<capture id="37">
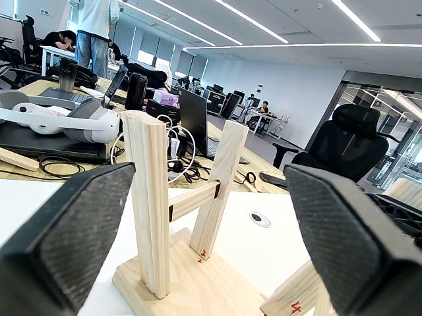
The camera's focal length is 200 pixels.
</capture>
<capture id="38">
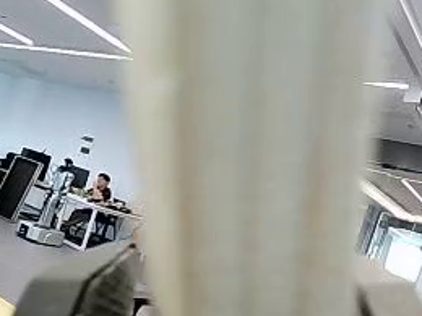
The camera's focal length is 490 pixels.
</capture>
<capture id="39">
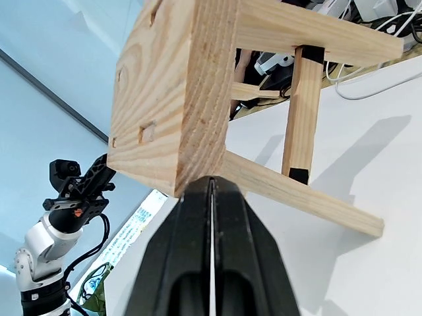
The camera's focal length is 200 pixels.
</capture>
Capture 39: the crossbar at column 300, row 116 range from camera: 0.169 meters
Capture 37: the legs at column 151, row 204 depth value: 0.150 meters
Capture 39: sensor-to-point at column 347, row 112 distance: 0.359 meters
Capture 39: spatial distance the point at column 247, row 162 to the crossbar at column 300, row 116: 0.075 meters
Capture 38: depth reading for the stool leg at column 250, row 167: 0.057 meters
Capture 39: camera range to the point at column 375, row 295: 0.179 meters
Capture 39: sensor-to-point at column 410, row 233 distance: 0.190 meters
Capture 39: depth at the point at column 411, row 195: 0.209 meters
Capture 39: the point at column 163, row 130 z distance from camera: 0.112 meters
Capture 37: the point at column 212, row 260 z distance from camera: 0.286 meters
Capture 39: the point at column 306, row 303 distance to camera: 0.215 meters
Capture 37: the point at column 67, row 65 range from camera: 1.036 meters
